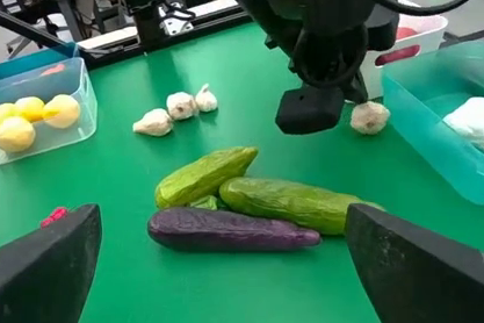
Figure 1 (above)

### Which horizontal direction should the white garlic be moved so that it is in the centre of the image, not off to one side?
right

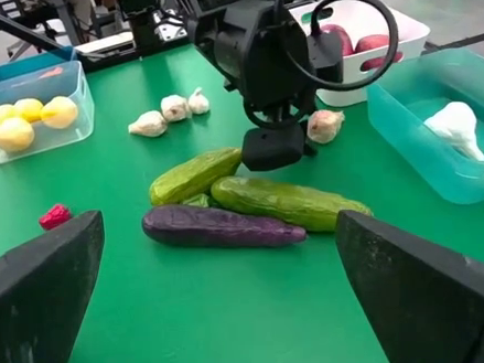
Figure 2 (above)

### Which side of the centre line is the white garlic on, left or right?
left

